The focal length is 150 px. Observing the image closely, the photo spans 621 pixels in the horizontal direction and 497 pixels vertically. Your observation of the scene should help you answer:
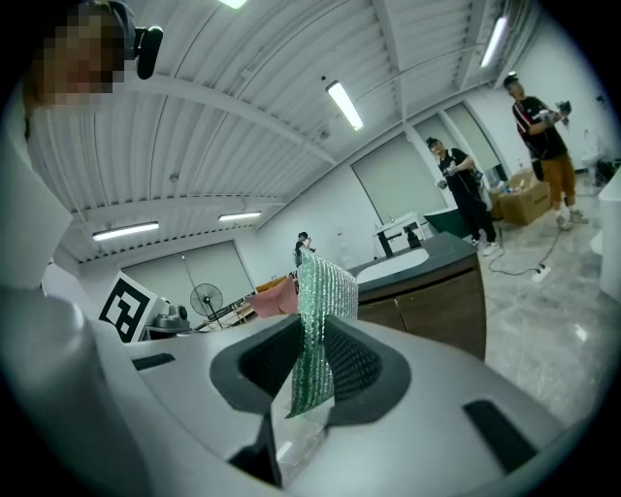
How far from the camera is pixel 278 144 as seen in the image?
7.067 ft

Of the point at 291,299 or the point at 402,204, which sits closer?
the point at 291,299

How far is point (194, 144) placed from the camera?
134.6 centimetres

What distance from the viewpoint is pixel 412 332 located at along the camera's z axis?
55.9 centimetres

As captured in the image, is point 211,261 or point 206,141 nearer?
point 206,141

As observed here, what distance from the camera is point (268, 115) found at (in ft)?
4.946

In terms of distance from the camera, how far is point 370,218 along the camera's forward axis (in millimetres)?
3364

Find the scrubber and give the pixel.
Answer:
[315,321]

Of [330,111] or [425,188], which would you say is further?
[425,188]

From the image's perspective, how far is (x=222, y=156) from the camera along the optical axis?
1824 mm

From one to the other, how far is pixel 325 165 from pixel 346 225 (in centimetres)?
164.1

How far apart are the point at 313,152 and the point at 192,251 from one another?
423.9cm

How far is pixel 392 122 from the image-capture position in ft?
7.767

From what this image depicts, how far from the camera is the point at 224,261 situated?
430.8 centimetres

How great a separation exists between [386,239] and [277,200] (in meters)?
3.670

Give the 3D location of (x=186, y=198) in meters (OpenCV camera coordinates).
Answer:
(-2.263, -0.868, 2.131)

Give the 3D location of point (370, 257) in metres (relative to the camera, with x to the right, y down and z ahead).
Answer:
(1.477, 0.291, 3.517)

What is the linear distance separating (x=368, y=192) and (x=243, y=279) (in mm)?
4560
